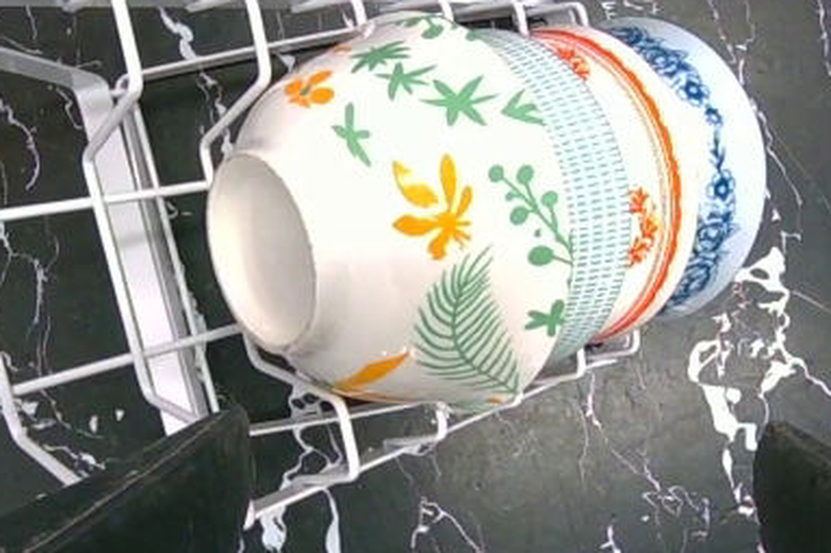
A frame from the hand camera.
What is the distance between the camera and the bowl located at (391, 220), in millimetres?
201
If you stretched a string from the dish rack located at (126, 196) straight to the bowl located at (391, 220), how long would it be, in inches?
3.9
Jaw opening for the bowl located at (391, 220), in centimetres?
9.7
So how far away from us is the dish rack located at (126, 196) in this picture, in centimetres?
25.0
